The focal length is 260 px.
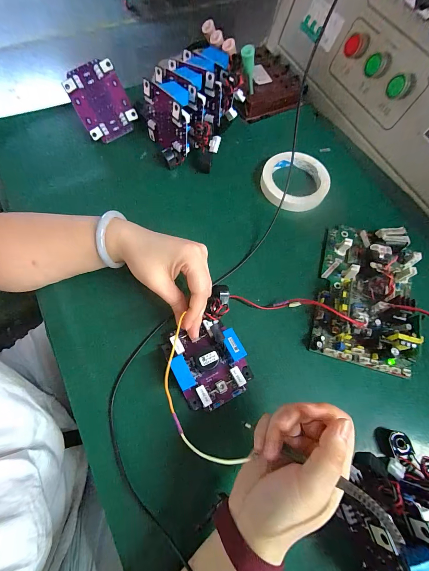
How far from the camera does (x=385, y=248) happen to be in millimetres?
362

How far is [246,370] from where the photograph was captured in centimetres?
30.6

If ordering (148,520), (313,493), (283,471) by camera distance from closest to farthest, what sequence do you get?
(313,493) → (283,471) → (148,520)

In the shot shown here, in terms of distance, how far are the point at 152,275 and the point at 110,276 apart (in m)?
0.090

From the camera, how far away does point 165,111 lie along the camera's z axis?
0.405m

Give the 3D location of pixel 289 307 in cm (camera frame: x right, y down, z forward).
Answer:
(9.7, 3.2, 34.6)

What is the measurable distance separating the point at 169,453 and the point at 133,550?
0.284 feet

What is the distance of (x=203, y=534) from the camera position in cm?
21.2

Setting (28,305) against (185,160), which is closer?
(185,160)

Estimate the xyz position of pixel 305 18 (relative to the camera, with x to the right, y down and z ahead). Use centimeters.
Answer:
(15.2, -45.0, 50.0)

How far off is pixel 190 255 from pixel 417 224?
36.3 cm

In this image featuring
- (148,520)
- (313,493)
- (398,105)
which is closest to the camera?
(313,493)

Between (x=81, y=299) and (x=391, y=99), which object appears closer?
(x=81, y=299)

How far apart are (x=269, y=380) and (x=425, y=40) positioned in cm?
46.9

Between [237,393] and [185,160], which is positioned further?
[185,160]

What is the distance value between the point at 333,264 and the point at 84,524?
528 mm

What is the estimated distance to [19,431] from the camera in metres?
0.255

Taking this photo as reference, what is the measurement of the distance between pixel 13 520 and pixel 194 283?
26.0 cm

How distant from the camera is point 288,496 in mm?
176

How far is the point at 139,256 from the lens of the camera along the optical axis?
27.0 cm

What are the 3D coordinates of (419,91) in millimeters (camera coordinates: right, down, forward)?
(274, -257, 393)

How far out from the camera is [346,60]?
1.488ft

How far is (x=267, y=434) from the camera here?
0.705 ft
